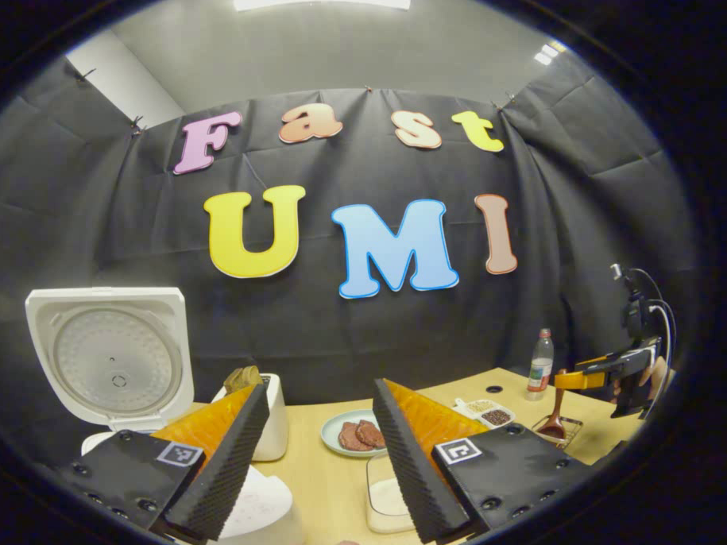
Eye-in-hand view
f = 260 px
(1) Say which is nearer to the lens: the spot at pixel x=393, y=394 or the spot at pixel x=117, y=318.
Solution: The spot at pixel x=393, y=394
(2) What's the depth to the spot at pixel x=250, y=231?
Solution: 29.9 inches
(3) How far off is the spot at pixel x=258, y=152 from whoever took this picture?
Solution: 31.4 inches
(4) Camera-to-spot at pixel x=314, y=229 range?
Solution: 30.9 inches
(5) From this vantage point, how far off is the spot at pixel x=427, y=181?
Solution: 32.8 inches
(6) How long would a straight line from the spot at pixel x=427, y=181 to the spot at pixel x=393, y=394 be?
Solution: 33.8 inches
